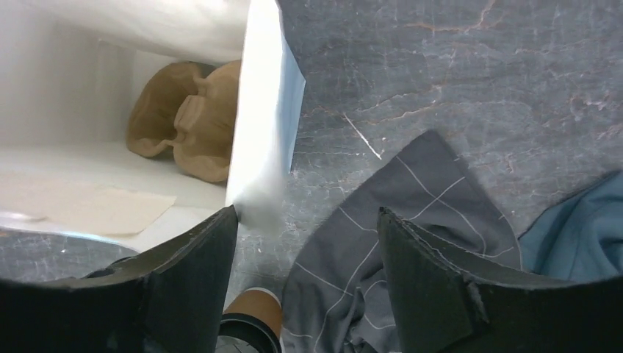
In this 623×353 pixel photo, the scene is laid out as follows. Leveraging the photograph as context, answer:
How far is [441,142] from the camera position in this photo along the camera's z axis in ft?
1.171

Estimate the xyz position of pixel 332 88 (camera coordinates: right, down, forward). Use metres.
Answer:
(0.026, -0.102, 0.365)

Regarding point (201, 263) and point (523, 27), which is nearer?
point (201, 263)

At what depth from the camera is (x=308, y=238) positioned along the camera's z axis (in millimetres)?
393

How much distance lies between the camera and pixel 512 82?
1.145 feet

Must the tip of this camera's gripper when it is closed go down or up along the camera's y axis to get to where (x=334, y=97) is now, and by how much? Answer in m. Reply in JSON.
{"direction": "up", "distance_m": 0.109}

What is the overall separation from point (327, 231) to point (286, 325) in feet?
0.435

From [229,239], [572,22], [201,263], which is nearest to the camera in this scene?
[201,263]

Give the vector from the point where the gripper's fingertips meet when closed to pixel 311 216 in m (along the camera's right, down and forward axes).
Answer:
(0.003, 0.031, 0.240)

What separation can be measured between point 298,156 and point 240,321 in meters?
0.189

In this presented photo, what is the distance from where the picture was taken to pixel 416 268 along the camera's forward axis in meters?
0.095

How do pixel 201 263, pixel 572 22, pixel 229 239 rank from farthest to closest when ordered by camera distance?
1. pixel 572 22
2. pixel 229 239
3. pixel 201 263

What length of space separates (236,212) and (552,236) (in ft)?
1.258

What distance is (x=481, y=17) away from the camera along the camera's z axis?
0.342m

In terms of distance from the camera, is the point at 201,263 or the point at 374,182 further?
the point at 374,182

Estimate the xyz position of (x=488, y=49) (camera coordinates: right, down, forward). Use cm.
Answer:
(19.6, -14.0, 34.6)

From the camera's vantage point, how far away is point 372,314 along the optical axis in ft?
1.099

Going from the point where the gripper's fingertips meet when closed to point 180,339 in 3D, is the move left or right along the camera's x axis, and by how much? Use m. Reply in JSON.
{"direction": "left", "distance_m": 0.032}

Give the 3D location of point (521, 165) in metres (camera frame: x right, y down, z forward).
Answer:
(0.242, -0.014, 0.361)

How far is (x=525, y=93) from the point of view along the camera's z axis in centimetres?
34.9

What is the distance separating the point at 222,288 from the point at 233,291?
31.7 centimetres

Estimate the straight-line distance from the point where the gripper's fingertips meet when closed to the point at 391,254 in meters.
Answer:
0.045

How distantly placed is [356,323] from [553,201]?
269 millimetres

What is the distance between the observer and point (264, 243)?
15.70 inches

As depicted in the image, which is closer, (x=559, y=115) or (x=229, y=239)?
(x=229, y=239)

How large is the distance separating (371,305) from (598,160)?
11.90 inches

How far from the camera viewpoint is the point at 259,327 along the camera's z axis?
1.041 ft
